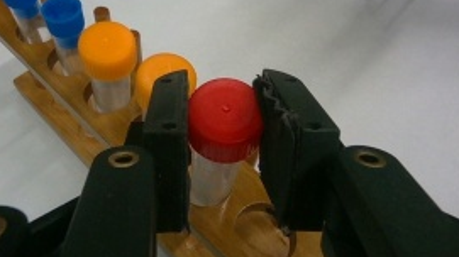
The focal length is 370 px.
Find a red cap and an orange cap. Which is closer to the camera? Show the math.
Red cap: pixel (226, 119), depth ≈ 9.0 cm
Orange cap: pixel (105, 44), depth ≈ 13.4 cm
Depths: 9.0 < 13.4
Answer: red cap
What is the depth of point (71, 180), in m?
0.233
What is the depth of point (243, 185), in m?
0.144
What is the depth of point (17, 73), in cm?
28.4
